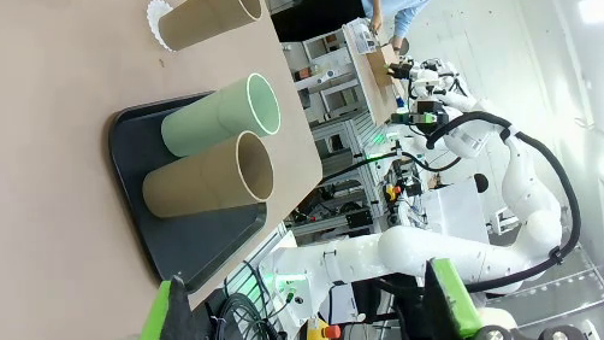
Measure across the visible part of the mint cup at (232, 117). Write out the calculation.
Real span ≈ 17.4 cm
Edge pixels: (168, 147), (276, 97)
Span in pixels = √((276 - 168)² + (147 - 97)²) = 119 px
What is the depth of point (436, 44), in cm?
521.0
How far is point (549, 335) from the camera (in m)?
0.078
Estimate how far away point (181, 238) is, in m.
0.601
